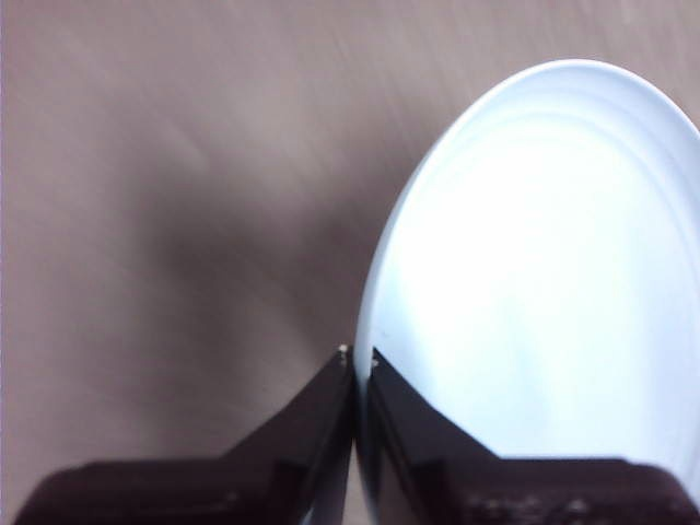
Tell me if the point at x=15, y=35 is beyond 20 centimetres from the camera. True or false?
true
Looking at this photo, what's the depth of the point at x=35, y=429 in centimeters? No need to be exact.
24 centimetres
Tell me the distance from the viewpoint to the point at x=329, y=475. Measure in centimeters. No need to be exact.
9 centimetres
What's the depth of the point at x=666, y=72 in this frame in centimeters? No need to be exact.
42 centimetres
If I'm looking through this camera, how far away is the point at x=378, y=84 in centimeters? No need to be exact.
36 centimetres
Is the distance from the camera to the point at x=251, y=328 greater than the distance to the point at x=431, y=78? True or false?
false
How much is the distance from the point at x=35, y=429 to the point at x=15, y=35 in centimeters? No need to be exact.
24 centimetres
